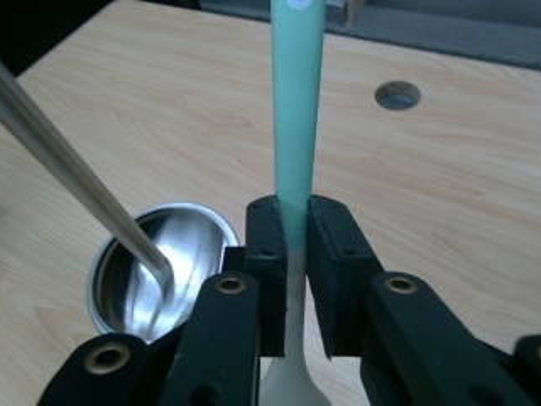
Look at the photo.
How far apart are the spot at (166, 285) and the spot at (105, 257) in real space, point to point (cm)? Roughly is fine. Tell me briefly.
roughly 7 cm
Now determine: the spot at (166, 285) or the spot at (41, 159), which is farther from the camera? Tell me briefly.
The spot at (166, 285) sits farther back.
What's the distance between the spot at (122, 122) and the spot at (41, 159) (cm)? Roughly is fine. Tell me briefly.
About 28 cm, straight-line.
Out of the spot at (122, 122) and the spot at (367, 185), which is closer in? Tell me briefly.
The spot at (367, 185) is closer to the camera.
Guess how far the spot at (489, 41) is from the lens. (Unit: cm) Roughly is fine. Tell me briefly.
The spot at (489, 41) sits about 129 cm away.
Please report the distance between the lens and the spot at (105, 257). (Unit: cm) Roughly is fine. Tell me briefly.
Estimated at 35 cm.
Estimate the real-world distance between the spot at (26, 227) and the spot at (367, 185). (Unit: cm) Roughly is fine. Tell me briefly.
Somewhere around 37 cm.
